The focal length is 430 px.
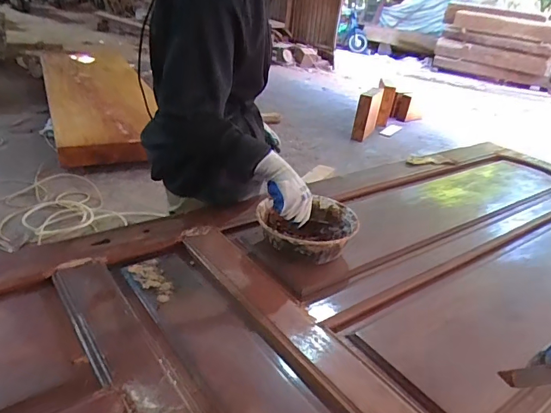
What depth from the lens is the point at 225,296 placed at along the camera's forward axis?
30.20 inches

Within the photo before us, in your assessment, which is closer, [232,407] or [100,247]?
[232,407]

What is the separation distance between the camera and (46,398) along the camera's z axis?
0.555 meters

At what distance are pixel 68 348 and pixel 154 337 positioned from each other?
4.74 inches

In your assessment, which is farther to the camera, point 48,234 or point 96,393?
point 48,234

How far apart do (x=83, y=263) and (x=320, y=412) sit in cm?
49.9

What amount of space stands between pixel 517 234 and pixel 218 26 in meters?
0.860

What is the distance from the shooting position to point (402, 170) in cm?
135.2

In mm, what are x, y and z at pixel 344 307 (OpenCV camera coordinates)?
(122, 180, 771)

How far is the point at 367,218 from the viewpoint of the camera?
1107mm

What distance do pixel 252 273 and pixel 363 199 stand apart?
0.504 m

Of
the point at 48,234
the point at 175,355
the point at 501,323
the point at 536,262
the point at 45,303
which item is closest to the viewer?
the point at 175,355

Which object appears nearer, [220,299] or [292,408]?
[292,408]

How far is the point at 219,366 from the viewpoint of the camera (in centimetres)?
61.6

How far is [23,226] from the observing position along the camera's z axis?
2204 millimetres

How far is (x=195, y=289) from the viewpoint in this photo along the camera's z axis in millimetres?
779

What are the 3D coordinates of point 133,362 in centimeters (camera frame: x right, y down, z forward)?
(-19.9, 21.9, 60.6)

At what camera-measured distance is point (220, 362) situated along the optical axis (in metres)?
0.624

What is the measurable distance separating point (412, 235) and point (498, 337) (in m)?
0.384

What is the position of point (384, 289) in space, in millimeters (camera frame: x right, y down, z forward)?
(207, 158, 820)

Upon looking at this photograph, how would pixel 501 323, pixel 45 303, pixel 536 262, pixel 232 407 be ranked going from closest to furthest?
pixel 232 407, pixel 45 303, pixel 501 323, pixel 536 262

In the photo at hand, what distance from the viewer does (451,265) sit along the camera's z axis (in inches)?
36.49

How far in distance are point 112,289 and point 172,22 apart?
0.587m
